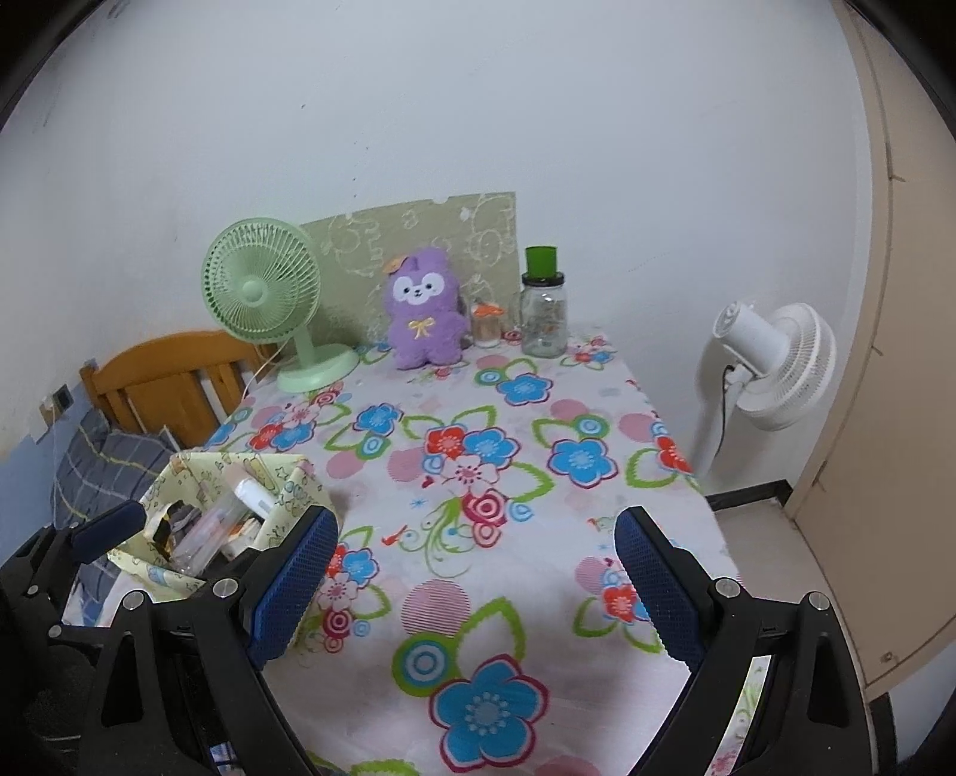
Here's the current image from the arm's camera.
Can you see whether the green desk fan seen at (260, 268) or the white fan seen at (784, 354) is farther from the camera?
the white fan

How wide should I open the fingers to get around the purple plush toy seen at (426, 329)? Report lengths in m.
0.128 m

